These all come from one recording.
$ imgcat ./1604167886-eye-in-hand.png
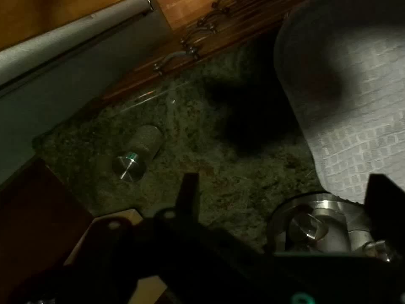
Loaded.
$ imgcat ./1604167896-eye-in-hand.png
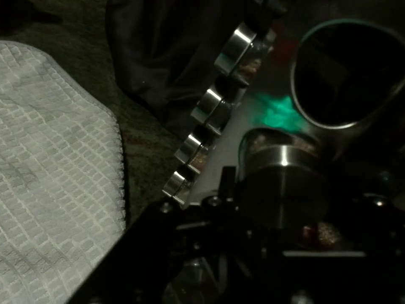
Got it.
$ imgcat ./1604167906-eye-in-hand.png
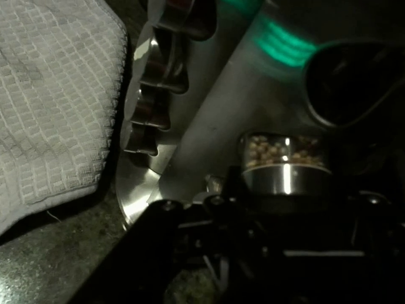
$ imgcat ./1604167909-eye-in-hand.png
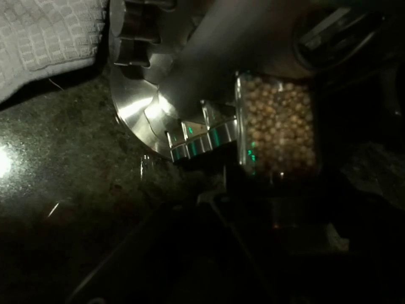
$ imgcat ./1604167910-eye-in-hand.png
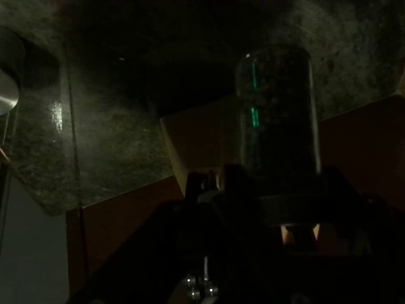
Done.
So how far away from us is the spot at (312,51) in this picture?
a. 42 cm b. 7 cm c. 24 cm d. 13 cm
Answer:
a
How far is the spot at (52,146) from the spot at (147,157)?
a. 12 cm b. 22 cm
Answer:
a
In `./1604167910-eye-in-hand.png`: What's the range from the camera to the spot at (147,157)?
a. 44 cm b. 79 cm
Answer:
a
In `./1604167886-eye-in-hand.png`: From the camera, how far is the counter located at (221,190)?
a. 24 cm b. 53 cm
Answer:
b
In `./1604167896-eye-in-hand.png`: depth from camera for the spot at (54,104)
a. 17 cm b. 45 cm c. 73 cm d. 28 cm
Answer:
b
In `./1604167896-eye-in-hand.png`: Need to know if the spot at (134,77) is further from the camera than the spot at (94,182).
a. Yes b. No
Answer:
a
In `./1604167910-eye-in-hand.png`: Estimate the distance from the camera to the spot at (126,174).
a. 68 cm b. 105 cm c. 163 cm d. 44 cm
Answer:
d
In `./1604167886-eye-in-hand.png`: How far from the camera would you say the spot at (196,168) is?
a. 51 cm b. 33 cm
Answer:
a
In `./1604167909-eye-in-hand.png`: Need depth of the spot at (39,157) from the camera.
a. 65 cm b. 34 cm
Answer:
b
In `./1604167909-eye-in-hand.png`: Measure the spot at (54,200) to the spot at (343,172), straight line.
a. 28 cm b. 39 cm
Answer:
b
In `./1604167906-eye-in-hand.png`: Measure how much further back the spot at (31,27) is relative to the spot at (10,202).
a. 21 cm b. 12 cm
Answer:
b
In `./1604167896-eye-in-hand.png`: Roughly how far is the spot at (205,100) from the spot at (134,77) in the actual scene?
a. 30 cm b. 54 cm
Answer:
a
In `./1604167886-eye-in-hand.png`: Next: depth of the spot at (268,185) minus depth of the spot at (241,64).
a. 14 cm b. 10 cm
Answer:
b
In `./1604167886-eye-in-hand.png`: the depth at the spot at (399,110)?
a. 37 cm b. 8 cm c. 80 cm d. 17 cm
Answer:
a
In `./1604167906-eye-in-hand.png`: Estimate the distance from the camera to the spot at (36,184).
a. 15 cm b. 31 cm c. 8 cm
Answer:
b
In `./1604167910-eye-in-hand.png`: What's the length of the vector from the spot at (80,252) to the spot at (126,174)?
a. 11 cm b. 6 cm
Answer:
a
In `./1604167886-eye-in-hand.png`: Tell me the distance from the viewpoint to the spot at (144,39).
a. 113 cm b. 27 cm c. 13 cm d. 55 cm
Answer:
a
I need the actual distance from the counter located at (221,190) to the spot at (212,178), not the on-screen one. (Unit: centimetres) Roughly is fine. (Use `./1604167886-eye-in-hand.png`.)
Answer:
3 cm.
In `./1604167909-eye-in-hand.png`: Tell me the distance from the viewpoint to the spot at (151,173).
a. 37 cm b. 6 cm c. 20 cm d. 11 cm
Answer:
a
